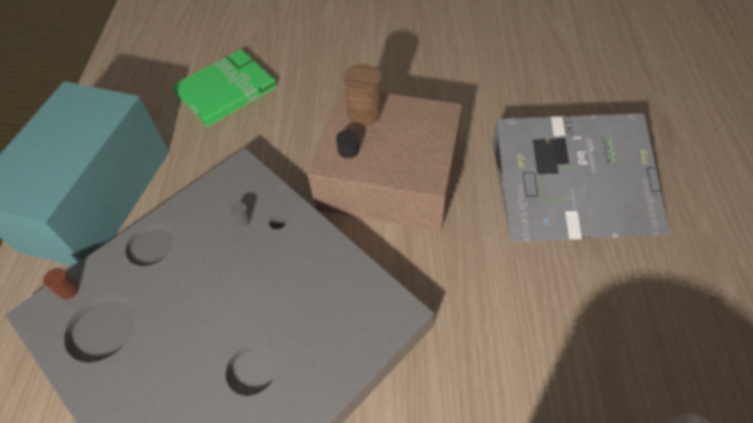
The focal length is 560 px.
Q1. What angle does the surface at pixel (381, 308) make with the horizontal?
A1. approx. 0 deg

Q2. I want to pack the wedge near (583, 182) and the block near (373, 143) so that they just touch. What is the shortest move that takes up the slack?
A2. approx. 24 millimeters

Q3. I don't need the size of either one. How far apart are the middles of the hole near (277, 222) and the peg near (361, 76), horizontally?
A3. approx. 87 millimeters

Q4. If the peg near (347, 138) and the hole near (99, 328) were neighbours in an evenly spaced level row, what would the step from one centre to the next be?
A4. approx. 162 millimeters

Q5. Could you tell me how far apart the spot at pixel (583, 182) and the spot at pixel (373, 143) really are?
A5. approx. 136 millimeters

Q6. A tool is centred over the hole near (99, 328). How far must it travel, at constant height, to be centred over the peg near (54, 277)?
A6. approx. 32 millimeters

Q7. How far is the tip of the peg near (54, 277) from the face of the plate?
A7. approx. 16 millimeters

